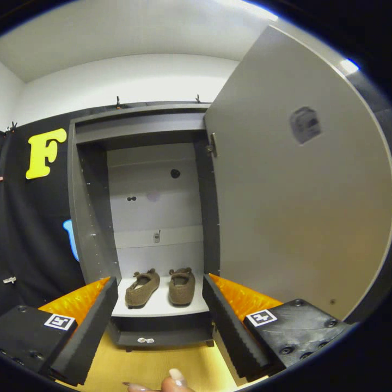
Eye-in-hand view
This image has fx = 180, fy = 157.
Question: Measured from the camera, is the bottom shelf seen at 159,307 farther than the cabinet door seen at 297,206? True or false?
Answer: true

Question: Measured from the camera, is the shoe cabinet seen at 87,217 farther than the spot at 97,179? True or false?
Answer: false

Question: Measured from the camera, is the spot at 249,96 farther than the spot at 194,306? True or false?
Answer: false

